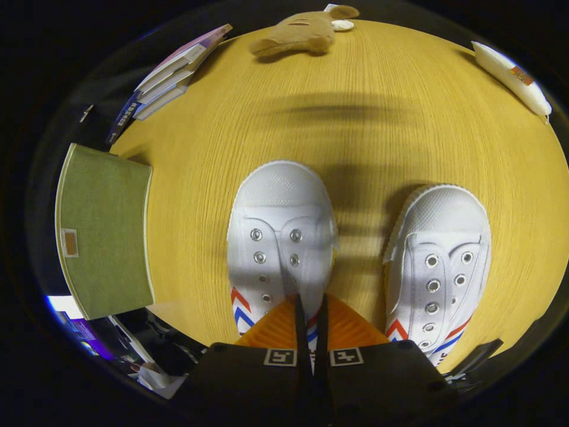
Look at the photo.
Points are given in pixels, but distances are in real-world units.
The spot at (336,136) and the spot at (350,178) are 5.3 centimeters apart.
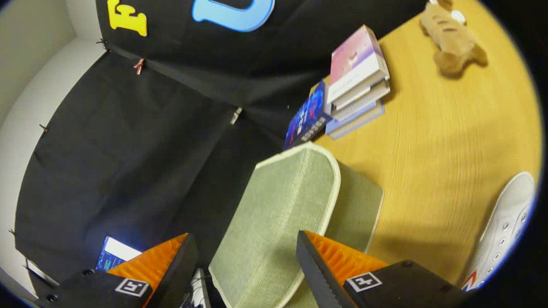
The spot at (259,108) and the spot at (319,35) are 66.0 centimeters apart.
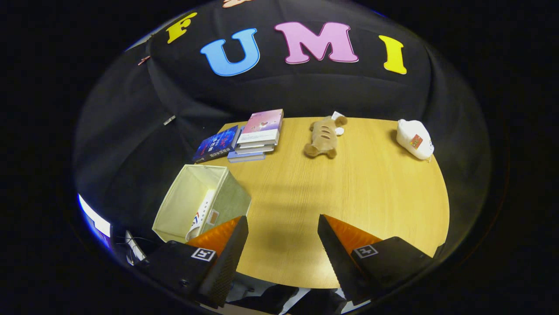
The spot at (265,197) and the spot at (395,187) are 31.7 centimeters apart.
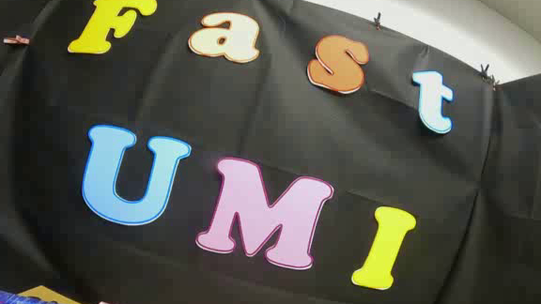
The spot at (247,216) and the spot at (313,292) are 34.5 centimeters apart.
